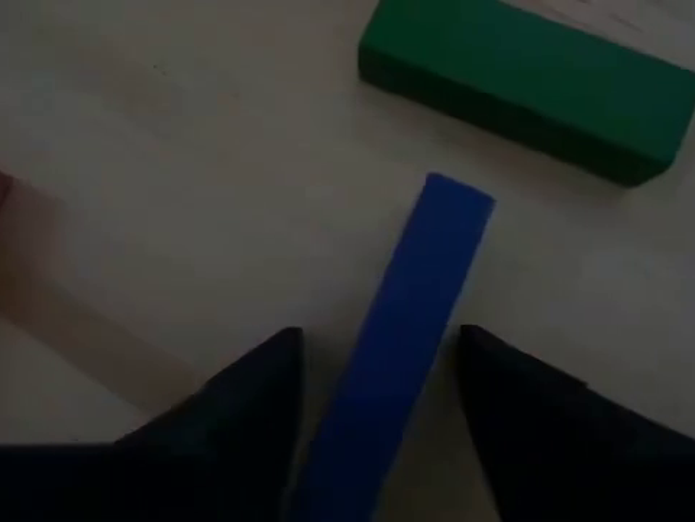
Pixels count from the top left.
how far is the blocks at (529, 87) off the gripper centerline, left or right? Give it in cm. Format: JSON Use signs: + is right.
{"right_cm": 3.1}

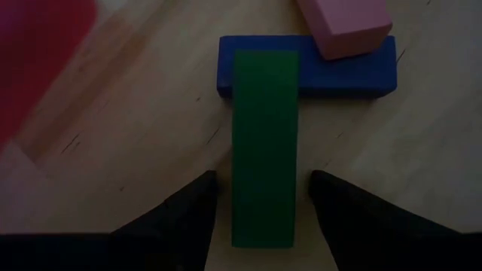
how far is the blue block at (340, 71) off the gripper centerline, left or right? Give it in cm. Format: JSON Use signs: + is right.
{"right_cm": 3.1}

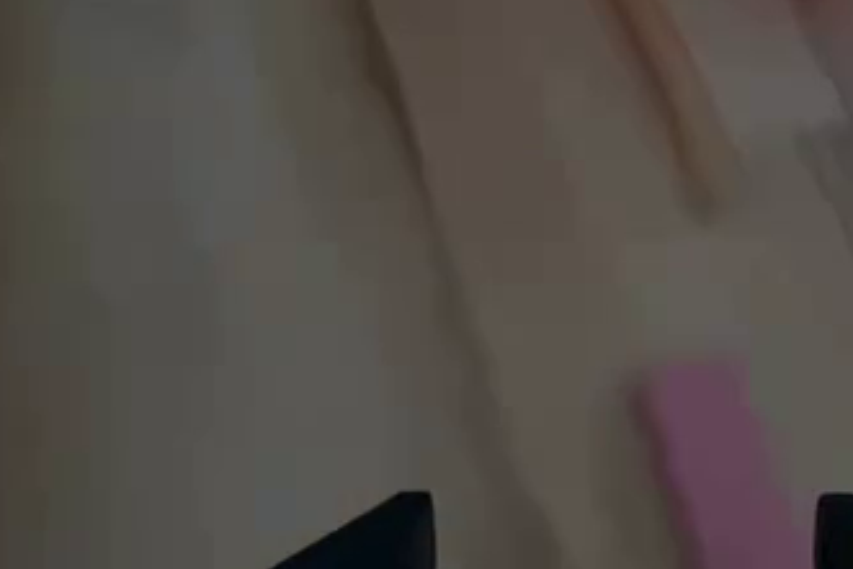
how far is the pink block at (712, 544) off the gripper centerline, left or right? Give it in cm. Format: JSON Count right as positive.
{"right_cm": 2.9}

